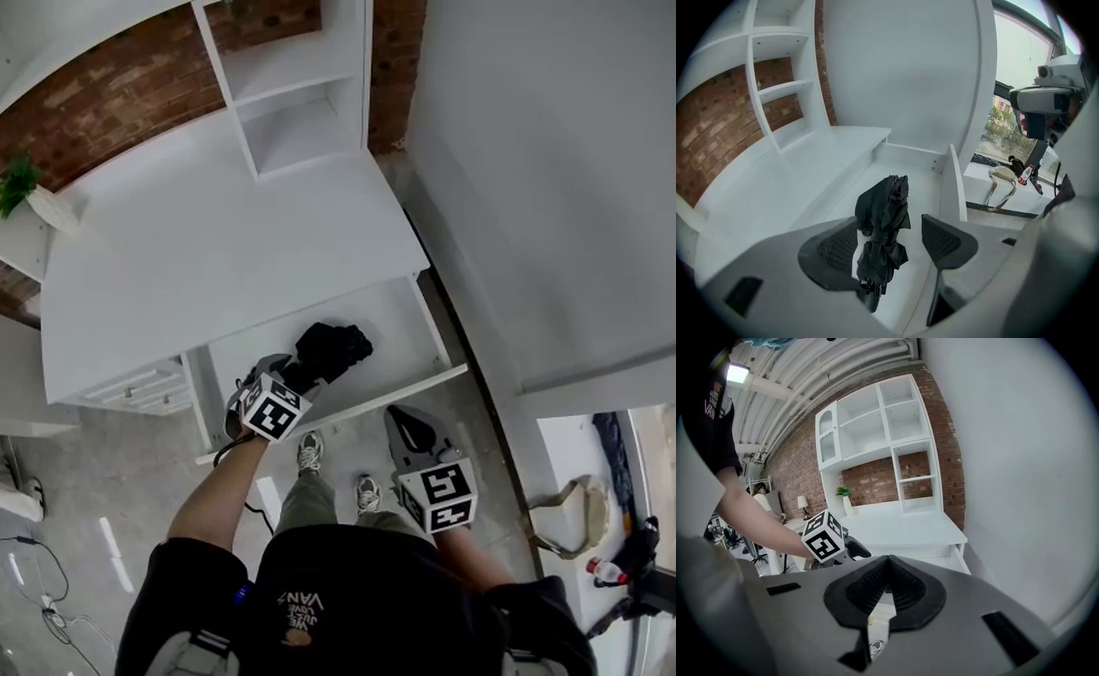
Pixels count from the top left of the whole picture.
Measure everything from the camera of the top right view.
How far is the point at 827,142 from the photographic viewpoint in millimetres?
331

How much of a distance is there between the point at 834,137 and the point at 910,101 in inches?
20.91

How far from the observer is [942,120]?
0.586m

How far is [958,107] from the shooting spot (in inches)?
19.49

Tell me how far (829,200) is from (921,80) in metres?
0.756

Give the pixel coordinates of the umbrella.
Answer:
[884,214]

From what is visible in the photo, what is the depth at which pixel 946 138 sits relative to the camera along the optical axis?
64.8 centimetres

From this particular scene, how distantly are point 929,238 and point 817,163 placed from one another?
28.8 cm

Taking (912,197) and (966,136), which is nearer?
(912,197)

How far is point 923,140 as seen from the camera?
718mm

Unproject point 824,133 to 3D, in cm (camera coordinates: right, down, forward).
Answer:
(-29.8, -15.9, 40.4)

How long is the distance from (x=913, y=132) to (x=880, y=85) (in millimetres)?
414

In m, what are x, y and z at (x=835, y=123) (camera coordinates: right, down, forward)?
(-0.520, -0.433, 0.865)

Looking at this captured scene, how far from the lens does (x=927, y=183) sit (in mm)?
337

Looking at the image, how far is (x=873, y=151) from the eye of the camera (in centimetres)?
43.0

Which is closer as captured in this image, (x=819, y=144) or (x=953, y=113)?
(x=819, y=144)

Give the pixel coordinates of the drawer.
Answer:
(955,186)

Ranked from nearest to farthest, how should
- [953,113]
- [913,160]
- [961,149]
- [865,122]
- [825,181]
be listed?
[825,181]
[913,160]
[953,113]
[961,149]
[865,122]

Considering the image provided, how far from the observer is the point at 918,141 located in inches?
29.07
